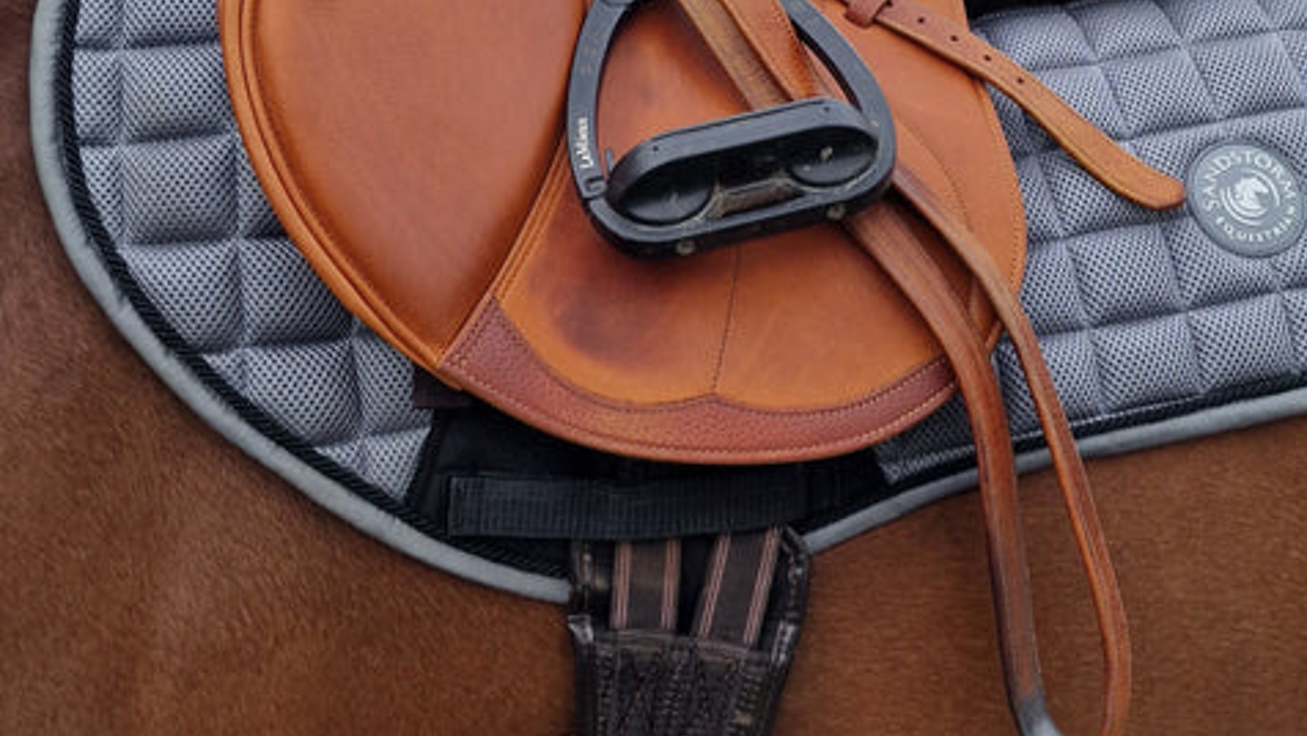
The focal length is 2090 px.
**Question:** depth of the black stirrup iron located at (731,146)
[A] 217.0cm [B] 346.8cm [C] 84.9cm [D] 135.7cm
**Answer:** [C] 84.9cm

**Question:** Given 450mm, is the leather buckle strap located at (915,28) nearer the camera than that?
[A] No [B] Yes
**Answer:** [A] No

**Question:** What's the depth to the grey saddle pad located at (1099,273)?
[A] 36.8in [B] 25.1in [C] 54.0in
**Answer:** [A] 36.8in

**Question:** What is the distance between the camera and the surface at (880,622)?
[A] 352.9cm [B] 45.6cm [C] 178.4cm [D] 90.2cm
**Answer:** [D] 90.2cm

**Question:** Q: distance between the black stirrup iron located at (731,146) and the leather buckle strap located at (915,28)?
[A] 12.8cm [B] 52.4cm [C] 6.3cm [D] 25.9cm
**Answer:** [A] 12.8cm

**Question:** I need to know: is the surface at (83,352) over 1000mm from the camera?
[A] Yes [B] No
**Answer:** [B] No

